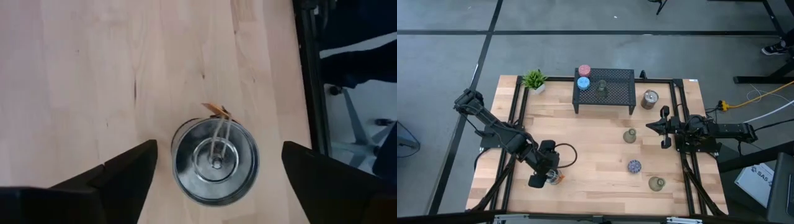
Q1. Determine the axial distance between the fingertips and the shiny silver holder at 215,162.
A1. 0.053 m.

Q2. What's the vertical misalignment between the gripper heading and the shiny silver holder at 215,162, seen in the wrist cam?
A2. Down: 0.044 m.

